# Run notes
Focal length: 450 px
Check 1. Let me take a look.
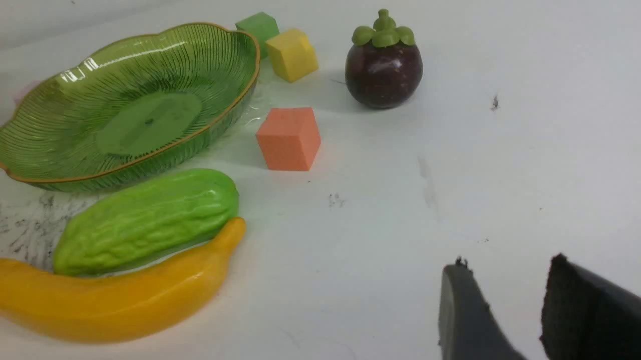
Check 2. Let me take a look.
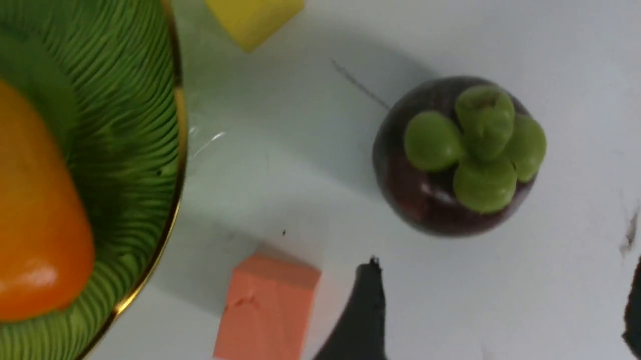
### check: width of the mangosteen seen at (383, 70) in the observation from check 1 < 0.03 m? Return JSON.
{"answer": false}

